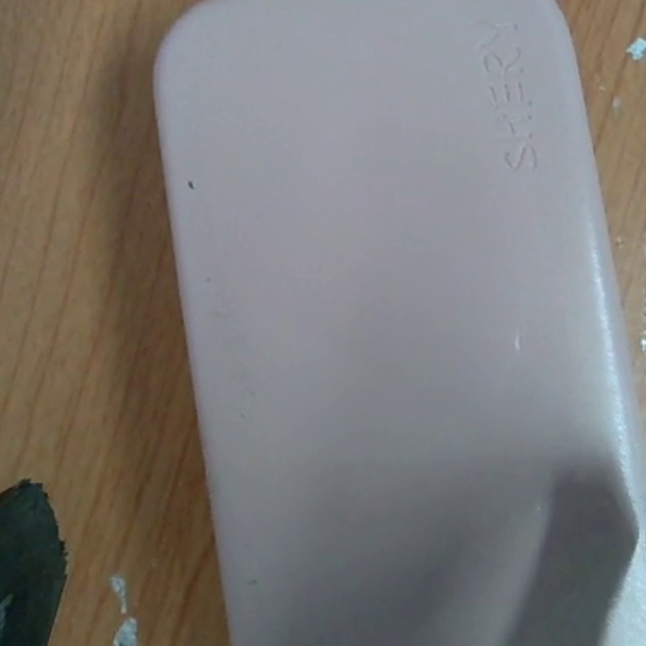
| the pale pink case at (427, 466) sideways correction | 1.1 centimetres to the right |
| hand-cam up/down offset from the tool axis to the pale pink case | 0.4 centimetres up |
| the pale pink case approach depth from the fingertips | 0.7 centimetres |
